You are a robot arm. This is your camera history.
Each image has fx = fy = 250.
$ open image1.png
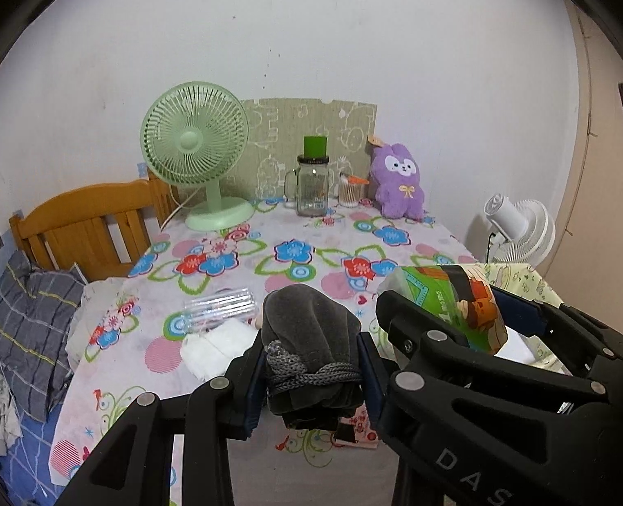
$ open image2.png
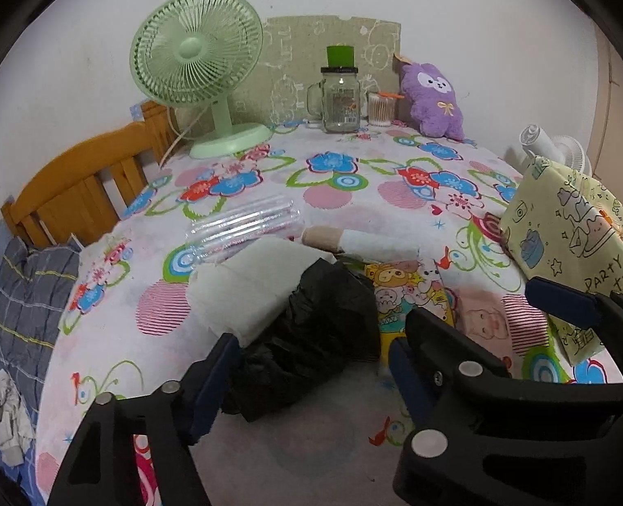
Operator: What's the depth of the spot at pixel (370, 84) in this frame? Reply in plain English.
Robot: The distance from the camera to the spot at pixel (370, 84) is 509 millimeters.
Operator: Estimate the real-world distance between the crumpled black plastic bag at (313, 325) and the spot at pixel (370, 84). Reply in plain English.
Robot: As the crow flies, the crumpled black plastic bag at (313, 325) to the spot at pixel (370, 84) is 615 millimeters.
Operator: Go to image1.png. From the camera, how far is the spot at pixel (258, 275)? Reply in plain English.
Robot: The scene depth at the spot at pixel (258, 275) is 396 millimeters.
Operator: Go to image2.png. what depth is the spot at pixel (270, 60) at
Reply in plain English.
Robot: From the lens, the spot at pixel (270, 60) is about 449 millimeters away.
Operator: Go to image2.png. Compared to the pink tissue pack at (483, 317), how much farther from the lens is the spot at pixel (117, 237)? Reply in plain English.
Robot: Taking the pink tissue pack at (483, 317) as the reference, the spot at pixel (117, 237) is farther away by 118 millimeters.
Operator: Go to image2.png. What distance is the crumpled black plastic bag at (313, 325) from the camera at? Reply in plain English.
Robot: Looking through the camera, the crumpled black plastic bag at (313, 325) is about 120 millimeters away.
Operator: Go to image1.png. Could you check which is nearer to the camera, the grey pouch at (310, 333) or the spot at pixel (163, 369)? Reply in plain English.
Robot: Between the spot at pixel (163, 369) and the grey pouch at (310, 333), the nearer to the camera turns out to be the grey pouch at (310, 333).
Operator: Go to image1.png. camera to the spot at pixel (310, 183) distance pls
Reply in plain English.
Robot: The depth of the spot at pixel (310, 183) is 551 millimeters.
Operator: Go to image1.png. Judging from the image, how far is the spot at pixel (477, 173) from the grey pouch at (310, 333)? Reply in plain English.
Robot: Measured point to point, the spot at pixel (477, 173) and the grey pouch at (310, 333) are 909 millimeters apart.
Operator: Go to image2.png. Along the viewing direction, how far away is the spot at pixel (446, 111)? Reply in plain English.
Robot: The spot at pixel (446, 111) appears at a camera distance of 428 millimeters.
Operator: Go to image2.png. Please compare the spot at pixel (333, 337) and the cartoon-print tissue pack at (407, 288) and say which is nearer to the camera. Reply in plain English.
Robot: Looking at the spot at pixel (333, 337) and the cartoon-print tissue pack at (407, 288), what sits nearer the lens is the spot at pixel (333, 337).
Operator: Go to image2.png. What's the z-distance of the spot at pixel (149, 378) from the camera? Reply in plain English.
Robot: From the lens, the spot at pixel (149, 378) is about 129 millimeters away.
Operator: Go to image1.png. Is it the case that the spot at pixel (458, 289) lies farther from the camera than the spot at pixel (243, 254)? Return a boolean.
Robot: false
